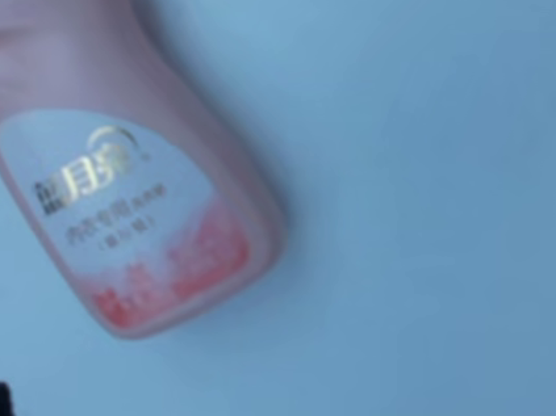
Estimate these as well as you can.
Query: Distance of pixel (279, 391) from the lens? Roughly is fine.
Result: approximately 24 centimeters
Query: i need the depth for pixel (251, 344)
Roughly is fine.
Result: approximately 23 centimeters
Query: Estimate, in the real 3D scene, the distance from pixel (128, 158) to pixel (34, 126). Roughly is fine.
Result: approximately 2 centimeters
Query: Is the camera closer to pixel (128, 158) than to pixel (330, 364)? Answer yes or no.
Result: yes
